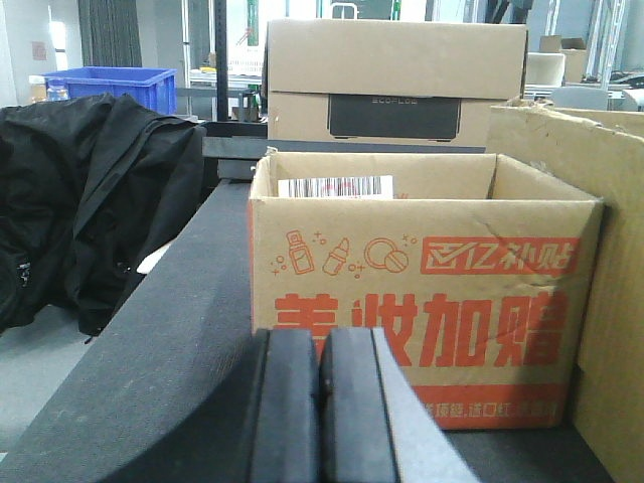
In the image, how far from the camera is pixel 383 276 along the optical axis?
0.293 m

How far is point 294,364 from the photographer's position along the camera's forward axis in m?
0.085

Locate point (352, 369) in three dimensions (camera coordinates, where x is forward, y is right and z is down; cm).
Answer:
(8.5, 0.7, 2.6)

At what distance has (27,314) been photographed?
3.590 feet

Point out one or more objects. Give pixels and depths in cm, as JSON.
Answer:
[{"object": "open red-printed carton", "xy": [423, 302], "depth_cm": 29.9}, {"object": "black garment", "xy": [81, 201], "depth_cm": 106.3}]

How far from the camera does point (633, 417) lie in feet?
0.882

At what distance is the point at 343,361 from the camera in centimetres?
8.7

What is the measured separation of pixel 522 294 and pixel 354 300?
0.102m

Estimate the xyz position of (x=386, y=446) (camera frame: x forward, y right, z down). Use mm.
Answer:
(68, 10, 31)

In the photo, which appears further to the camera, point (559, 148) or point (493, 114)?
point (493, 114)

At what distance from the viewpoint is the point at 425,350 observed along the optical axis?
309 millimetres

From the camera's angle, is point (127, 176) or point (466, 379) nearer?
point (466, 379)

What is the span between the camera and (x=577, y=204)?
28.8 centimetres

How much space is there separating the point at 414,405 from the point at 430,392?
0.861 feet

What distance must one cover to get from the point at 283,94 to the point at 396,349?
68.1 centimetres

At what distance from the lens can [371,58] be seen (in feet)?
2.904

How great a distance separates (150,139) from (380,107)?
0.502 metres

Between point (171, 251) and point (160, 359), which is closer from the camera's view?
point (160, 359)
